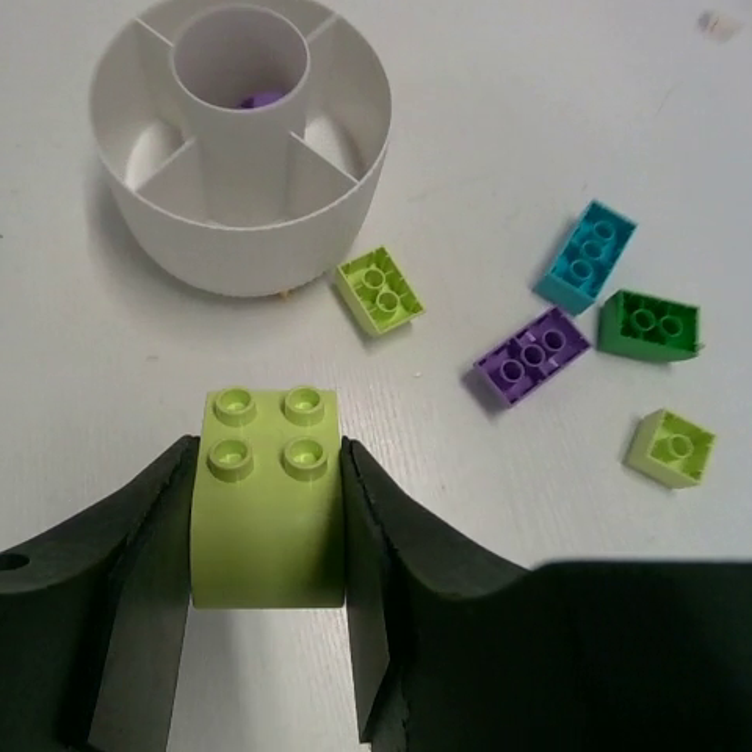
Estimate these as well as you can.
Vertically in the frame, which direction is the cyan brick at x=586, y=256 from the small lime brick at x=671, y=448: down or up?

up

The gripper's maximum opening is 7.2 cm. Is the cyan brick at x=586, y=256 too wide to go between the fingers? Return a boolean.

false

Is the dark green brick at x=650, y=326 too wide to fit between the fingers when they open to 6.9 cm? Return a boolean.

false

State whether the small lime brick at x=671, y=448 lies to the right or left of the white bowl at x=267, y=259 as seen in the image.

right

Toward the white bowl at x=267, y=259 in the image: is the small lime brick at x=671, y=448 moved up or down?

up

Which side of the image would the cyan brick at x=586, y=256 move toward on its way to the white bowl at x=267, y=259, the left or the right?

left

Tell me whether the loose purple brick at x=530, y=354 is left or right of the dark green brick at x=650, y=326 in the image.

left

